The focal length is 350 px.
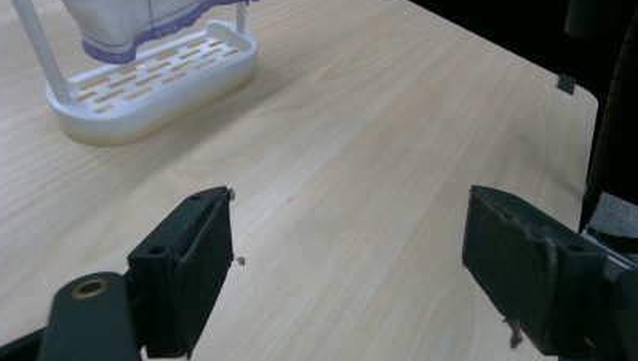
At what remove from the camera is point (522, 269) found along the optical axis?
0.075 m

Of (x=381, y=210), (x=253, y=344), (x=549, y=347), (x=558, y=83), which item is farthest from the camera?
(x=558, y=83)

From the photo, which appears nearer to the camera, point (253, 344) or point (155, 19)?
point (253, 344)

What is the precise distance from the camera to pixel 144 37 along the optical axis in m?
0.198

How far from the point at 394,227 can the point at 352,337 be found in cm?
8.2

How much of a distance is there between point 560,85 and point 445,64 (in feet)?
0.522

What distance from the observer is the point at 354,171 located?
265 mm

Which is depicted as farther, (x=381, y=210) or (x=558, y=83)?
(x=558, y=83)

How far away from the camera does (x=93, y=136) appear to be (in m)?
0.224

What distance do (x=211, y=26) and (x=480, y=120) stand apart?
0.898 ft

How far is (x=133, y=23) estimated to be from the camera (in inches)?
7.30

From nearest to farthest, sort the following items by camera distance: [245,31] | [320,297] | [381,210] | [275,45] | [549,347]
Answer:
[549,347], [320,297], [381,210], [245,31], [275,45]

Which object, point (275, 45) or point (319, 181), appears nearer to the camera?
point (319, 181)

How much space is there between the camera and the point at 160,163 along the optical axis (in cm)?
23.3

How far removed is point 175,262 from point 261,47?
324 mm

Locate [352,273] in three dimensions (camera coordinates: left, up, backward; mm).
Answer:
(-20, -57, -211)

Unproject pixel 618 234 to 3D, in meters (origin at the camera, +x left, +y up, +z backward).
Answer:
(-0.993, -0.178, -1.134)

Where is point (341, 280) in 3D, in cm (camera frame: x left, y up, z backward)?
(-1.3, -6.0, -20.7)

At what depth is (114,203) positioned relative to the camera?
0.208 m

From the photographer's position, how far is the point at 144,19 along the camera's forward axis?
0.632 feet

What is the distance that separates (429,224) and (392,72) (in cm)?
19.1

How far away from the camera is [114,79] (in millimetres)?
258

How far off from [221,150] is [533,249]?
216mm
